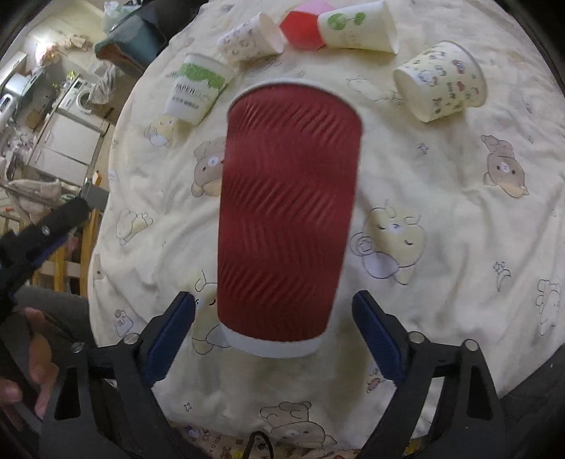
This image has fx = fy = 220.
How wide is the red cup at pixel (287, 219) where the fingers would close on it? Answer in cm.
6.3 centimetres
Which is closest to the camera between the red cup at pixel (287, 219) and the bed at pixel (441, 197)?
The red cup
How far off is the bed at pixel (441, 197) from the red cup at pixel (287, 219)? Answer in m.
0.125 metres
